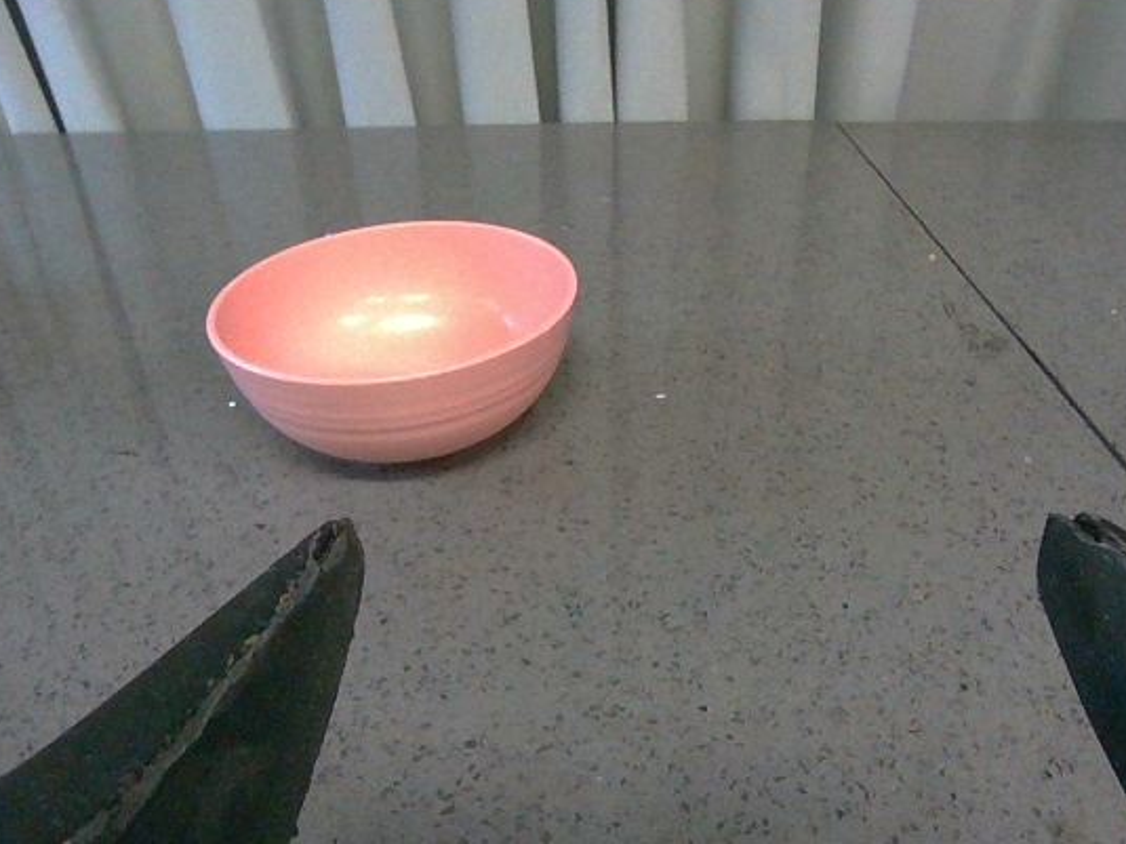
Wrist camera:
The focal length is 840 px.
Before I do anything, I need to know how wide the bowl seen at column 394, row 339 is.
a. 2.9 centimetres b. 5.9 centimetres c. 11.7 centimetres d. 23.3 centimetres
c
